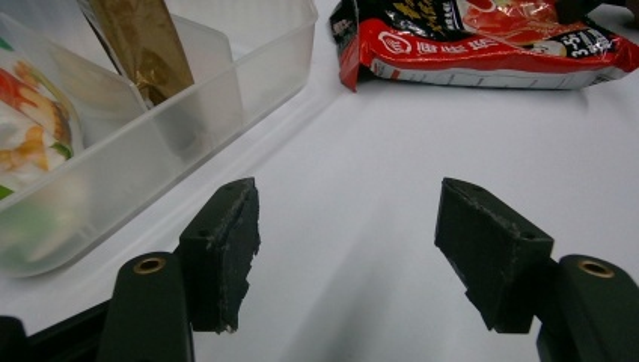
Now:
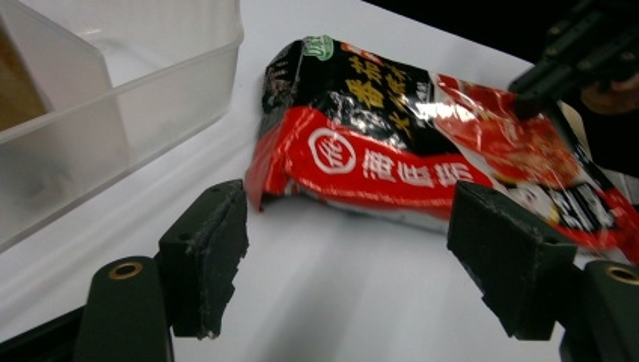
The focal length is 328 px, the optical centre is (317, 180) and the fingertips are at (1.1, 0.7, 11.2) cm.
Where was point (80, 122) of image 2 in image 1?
[214, 90]
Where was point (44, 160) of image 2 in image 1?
[194, 119]
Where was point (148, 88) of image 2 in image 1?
[255, 61]
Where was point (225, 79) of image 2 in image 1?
[304, 53]
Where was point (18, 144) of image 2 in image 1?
[179, 106]
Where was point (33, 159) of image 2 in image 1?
[188, 117]
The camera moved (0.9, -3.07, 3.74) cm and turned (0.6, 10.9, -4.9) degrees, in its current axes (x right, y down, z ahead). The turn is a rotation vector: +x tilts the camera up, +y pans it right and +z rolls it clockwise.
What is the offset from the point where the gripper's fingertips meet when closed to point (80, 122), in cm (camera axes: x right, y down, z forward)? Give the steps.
Match in image 1: (214, 90)
Lens distortion: small
With the camera's turn undone = (214, 90) rotated by (-0.6, -10.9, 4.9) degrees = (150, 75)
Parallax in x = 150 - 80 = 70 px
Pixels from centre = 150 - 317 = -167 px
Depth = (focal length * move right - pixels from centre * move ahead) / parallax = (328 * 0.9 - (-167) * 3.74) / 70 = (295.2 - (-624.58)) / 70 = 919.78 / 70 = 13.1 cm
Right of the camera = (x - centre x) * depth / focal length = (80 - 317) * 13.1 / 328 = -9.5 cm
Down from the camera = (y - centre y) * depth / focal length = (122 - 180) * 13.1 / 328 = -2.3 cm
From the fingertips = (right, down, depth) - fingertips = (-9.5, -2.3, 13.1) - (1.1, 0.7, 11.2) = (-10.6, -3.0, 1.9) cm
Is that point where the fingertips would close? no
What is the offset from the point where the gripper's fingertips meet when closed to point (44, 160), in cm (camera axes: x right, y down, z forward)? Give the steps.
Match in image 1: (194, 119)
Lens distortion: small
With the camera's turn undone = (194, 119) rotated by (-0.6, -10.9, 4.9) degrees = (123, 103)
Parallax in x = 123 - 44 = 79 px
Pixels from centre = 123 - 317 = -194 px
Depth = (focal length * move right - pixels from centre * move ahead) / parallax = (328 * 0.9 - (-194) * 3.74) / 79 = (295.2 - (-725.56)) / 79 = 1020.76 / 79 = 12.9 cm
Right of the camera: about -10.9 cm
Down from the camera: about -0.8 cm
From the fingertips = (right, down, depth) - fingertips = (-10.9, -0.8, 12.9) - (1.1, 0.7, 11.2) = (-12.0, -1.5, 1.7) cm
Is that point where the fingertips would close? no
